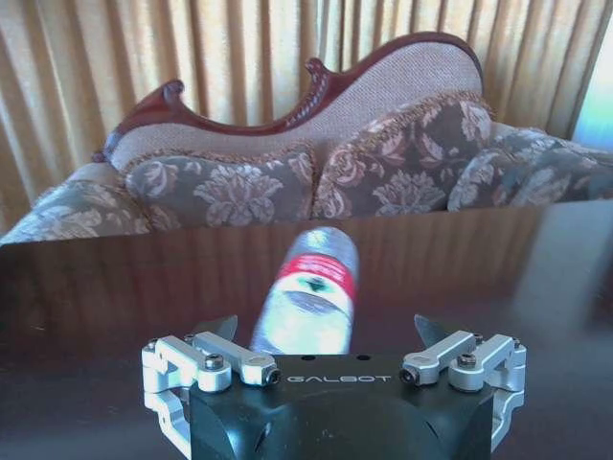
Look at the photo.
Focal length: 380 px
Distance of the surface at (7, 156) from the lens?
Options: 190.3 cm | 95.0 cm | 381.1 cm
190.3 cm
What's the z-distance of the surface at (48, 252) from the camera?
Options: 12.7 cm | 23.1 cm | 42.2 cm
42.2 cm
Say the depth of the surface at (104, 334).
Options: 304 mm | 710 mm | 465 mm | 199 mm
304 mm
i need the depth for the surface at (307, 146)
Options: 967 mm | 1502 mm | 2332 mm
1502 mm
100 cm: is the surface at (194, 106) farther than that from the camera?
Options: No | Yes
Yes
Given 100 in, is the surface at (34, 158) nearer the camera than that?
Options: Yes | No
Yes
